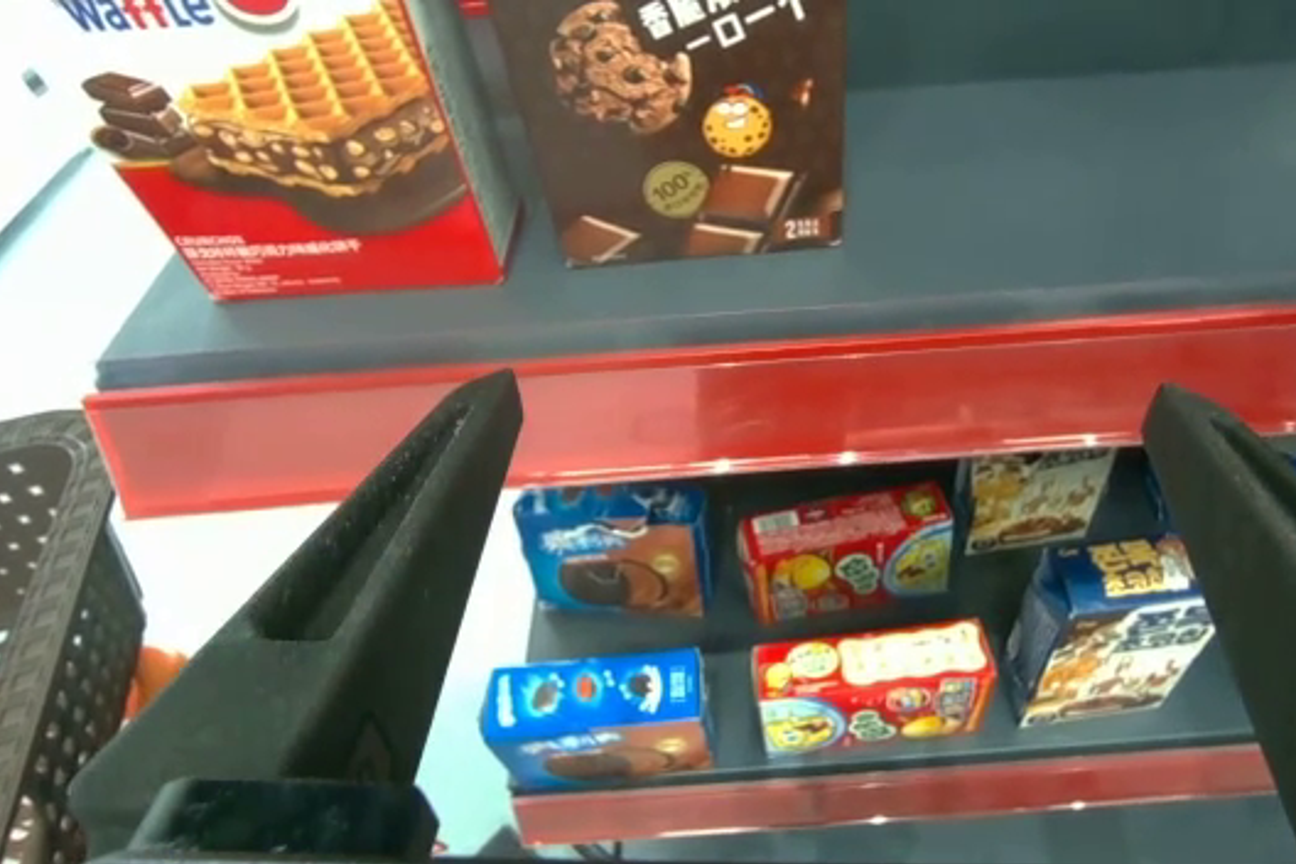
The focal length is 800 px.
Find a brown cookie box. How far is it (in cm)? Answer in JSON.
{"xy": [683, 111], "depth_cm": 21.2}
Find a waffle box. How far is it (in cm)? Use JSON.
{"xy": [305, 136], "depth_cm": 20.9}
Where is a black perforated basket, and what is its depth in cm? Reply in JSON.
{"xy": [42, 641], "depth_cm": 23.6}
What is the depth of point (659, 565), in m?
0.575
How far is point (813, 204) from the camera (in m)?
0.237
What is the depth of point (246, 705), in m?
0.072
